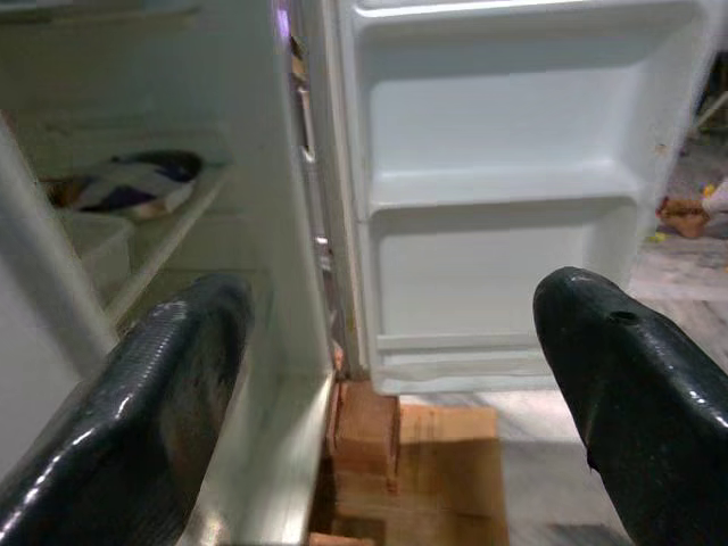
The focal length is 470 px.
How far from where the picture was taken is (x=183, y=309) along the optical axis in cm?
7.5

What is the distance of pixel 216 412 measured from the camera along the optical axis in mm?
82

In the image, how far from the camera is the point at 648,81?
474 millimetres

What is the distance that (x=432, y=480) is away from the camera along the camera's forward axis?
94.8cm

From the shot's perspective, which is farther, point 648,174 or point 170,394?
point 648,174

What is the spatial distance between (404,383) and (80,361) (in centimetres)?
63.8

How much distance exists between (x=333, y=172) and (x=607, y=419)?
0.590 m

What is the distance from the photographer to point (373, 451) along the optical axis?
83.6 cm

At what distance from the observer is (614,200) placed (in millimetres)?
535

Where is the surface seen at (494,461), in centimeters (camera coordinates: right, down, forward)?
(26.8, 39.9, 97.4)

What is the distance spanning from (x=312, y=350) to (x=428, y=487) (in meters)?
0.380

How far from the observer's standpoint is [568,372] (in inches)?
3.53

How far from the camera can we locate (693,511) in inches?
2.40

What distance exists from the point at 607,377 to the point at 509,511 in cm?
96.7

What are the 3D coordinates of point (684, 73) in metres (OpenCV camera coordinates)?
(0.305, -0.191, 0.444)

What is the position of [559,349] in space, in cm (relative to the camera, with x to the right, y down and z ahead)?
(3.8, 1.6, 9.3)

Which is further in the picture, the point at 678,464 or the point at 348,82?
the point at 348,82

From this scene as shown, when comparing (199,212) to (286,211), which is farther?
(286,211)

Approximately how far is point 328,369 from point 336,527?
310 millimetres

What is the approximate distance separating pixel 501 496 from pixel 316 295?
55.8 cm

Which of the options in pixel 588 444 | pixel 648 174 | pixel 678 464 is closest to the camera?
pixel 678 464

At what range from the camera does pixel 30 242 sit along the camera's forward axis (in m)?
0.195

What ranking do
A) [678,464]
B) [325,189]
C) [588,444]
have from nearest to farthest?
[678,464] → [588,444] → [325,189]
